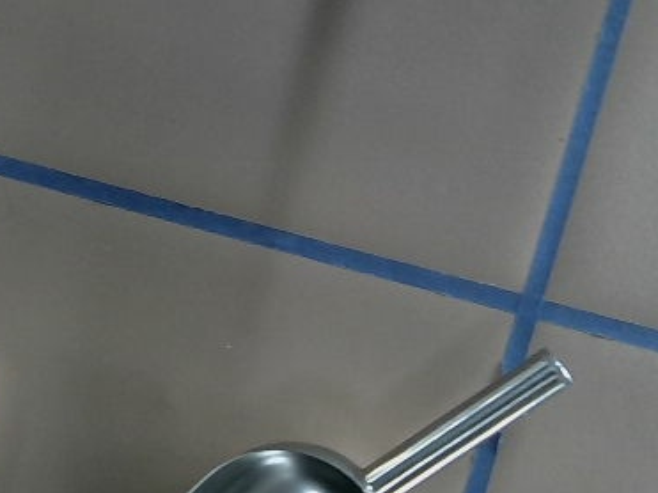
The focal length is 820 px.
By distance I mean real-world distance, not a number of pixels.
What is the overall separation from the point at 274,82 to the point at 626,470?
25.1 cm

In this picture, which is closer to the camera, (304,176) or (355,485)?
(355,485)

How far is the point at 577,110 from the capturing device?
404mm

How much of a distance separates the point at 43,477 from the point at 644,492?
0.292 metres

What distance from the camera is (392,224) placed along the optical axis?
0.400m

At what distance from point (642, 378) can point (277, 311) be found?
17.6cm

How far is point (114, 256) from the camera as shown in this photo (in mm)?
398

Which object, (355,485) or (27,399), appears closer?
(355,485)

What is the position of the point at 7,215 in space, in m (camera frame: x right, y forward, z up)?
(-0.159, 0.398, 0.016)

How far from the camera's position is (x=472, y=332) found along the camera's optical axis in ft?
1.307

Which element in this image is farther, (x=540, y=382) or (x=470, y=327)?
(x=470, y=327)

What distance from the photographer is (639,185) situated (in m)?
0.403

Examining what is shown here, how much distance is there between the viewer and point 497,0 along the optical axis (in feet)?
1.334

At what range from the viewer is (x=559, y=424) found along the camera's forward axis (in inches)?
15.62

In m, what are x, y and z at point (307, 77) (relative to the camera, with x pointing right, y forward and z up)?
(-0.011, 0.403, 0.081)

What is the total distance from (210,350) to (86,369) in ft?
0.206

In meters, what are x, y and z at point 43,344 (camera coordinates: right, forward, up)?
(-0.141, 0.395, -0.049)

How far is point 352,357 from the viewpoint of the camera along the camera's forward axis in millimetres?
397

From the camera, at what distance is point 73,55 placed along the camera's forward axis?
402mm

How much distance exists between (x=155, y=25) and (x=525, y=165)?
0.191 m

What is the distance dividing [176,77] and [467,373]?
7.92 inches
